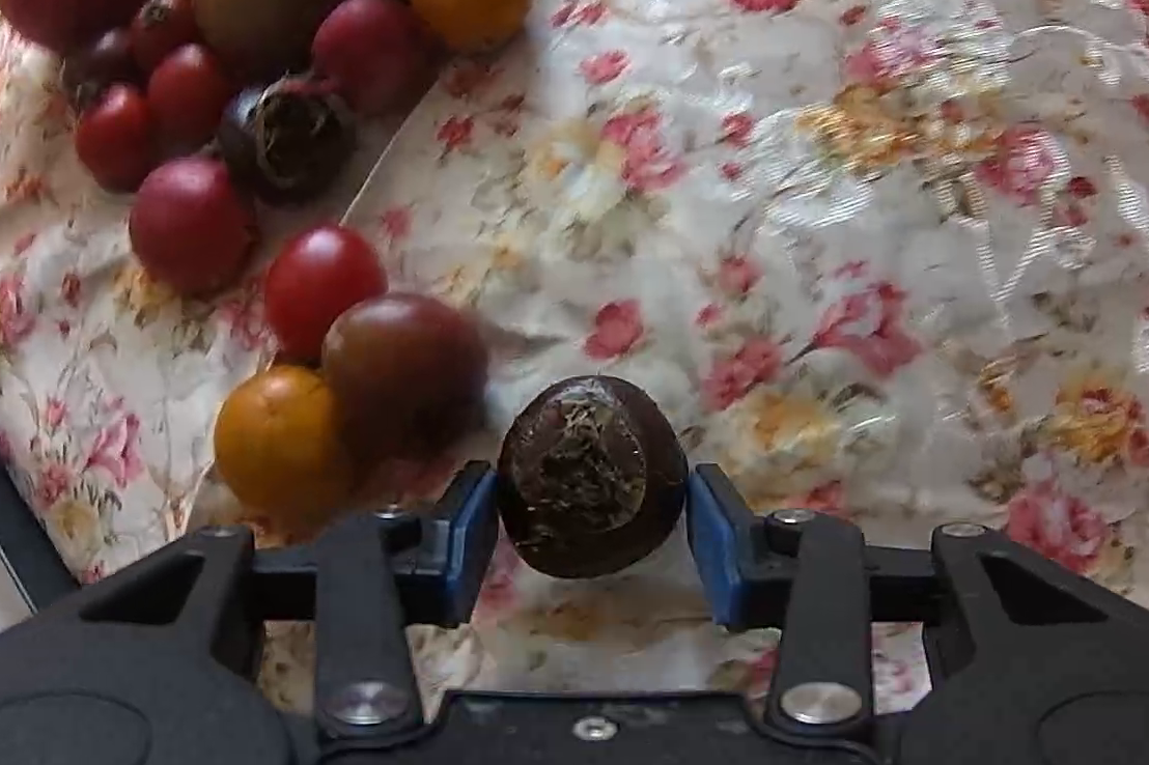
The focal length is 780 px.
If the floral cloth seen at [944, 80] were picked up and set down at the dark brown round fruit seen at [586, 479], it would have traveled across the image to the left.
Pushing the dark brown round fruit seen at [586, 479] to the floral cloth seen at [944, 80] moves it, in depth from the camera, farther
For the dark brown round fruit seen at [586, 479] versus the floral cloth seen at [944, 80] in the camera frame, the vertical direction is down.
